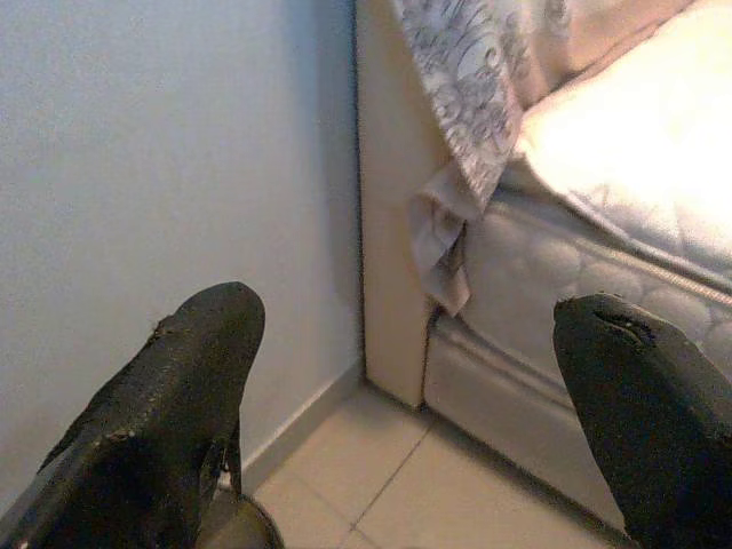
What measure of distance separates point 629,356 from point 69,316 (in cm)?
47.5

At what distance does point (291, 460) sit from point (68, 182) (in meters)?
0.621

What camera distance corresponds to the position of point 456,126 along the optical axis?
48.8cm

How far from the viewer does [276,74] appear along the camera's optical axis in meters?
0.499

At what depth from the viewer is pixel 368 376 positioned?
0.943 meters

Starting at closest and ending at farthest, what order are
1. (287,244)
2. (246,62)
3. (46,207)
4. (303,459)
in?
(46,207) < (246,62) < (287,244) < (303,459)

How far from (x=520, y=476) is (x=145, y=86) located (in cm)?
81.5

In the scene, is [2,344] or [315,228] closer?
[2,344]

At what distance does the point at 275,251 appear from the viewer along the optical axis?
60.7cm

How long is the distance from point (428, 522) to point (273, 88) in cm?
70.1

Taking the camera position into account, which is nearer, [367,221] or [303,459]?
[367,221]

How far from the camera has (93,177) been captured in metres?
0.395

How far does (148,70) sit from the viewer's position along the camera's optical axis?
394mm

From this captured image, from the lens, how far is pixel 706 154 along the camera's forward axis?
1.831 feet

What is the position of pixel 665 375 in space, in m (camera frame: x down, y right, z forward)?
(0.014, 0.042, 0.067)

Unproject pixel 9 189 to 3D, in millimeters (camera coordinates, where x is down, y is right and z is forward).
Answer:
(-66, -274, 350)

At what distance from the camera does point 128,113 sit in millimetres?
396

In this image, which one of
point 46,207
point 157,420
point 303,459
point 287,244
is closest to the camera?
point 157,420

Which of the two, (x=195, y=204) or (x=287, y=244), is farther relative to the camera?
(x=287, y=244)

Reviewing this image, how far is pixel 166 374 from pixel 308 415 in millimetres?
815

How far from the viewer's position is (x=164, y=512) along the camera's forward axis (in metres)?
0.064

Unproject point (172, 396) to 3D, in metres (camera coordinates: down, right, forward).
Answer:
(0.016, -0.027, 0.064)

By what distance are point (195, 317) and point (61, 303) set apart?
41.7cm
